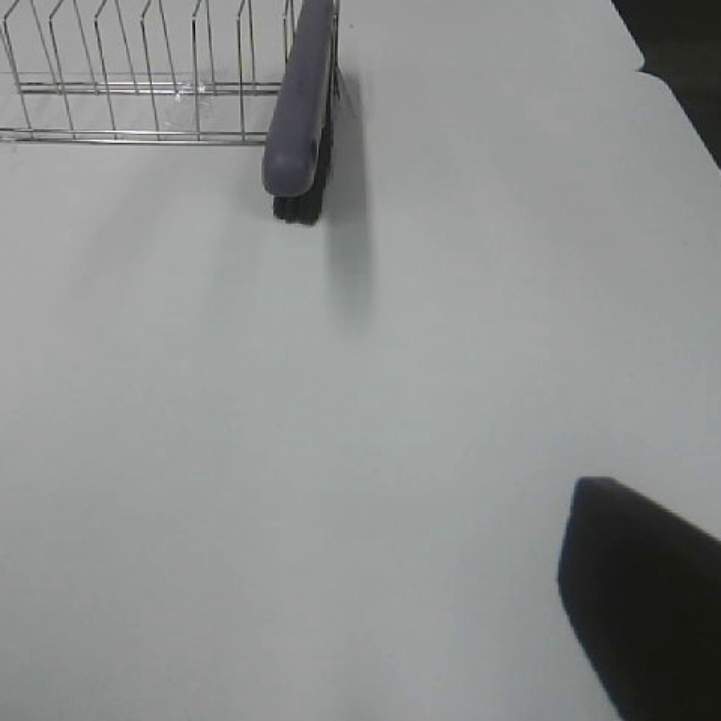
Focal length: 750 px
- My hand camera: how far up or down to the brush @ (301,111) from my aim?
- About 3.8 centimetres up.
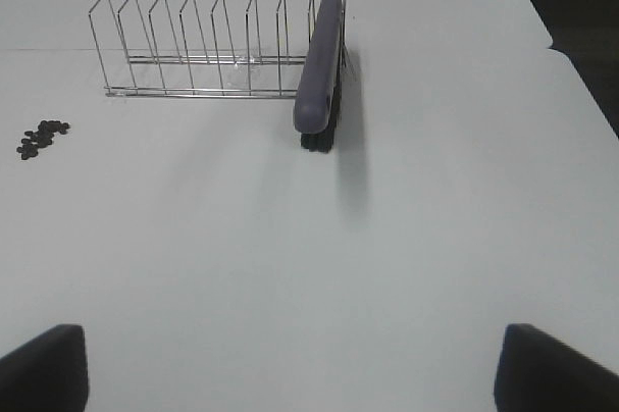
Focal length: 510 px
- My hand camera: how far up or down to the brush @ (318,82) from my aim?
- About 3.4 centimetres up.
